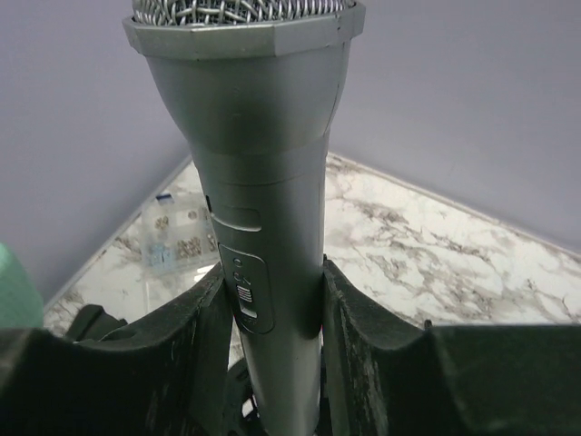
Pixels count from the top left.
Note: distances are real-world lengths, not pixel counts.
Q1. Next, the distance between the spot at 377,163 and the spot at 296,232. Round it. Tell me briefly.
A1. About 63 cm.

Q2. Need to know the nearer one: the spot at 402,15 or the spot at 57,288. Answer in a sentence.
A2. I'd say the spot at 402,15.

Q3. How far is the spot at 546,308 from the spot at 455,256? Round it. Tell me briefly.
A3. Close to 15 cm.

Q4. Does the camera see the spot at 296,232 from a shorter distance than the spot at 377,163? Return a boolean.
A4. true

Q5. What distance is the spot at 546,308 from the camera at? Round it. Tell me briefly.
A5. 54 cm.

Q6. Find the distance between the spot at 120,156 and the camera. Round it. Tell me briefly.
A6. Roughly 63 cm.

